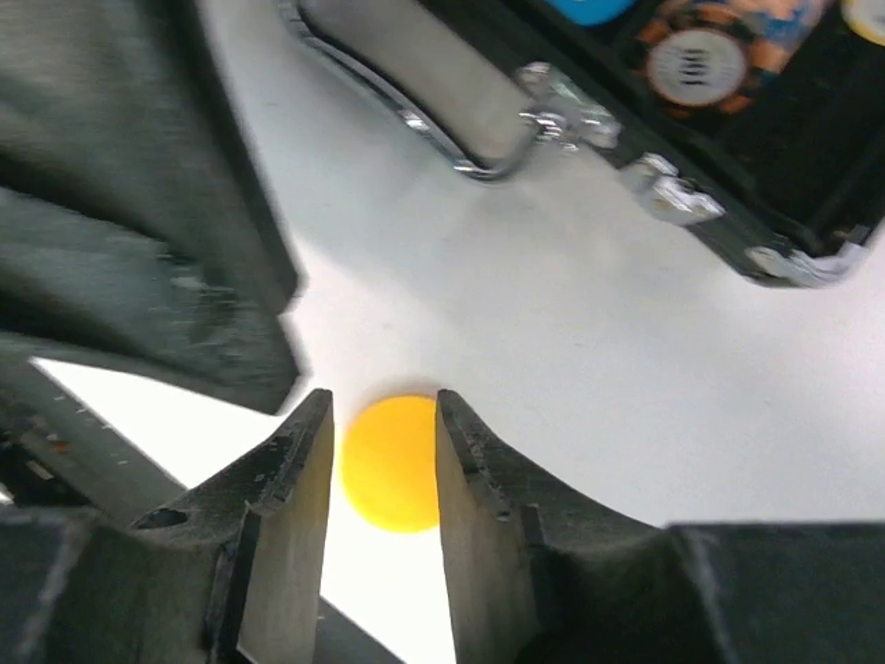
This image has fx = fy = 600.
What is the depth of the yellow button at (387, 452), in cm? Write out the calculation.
True span ≈ 4.7 cm
Edge pixels: (386, 399), (390, 530)
Span in pixels = √((390 − 386)² + (530 − 399)²) = 131 px
Distance from the camera = focal length × true span / span in pixels = 600 × 4.7 / 131 = 21.5 cm
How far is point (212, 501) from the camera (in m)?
0.079
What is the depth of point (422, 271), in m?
0.214
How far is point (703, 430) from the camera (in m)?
0.224
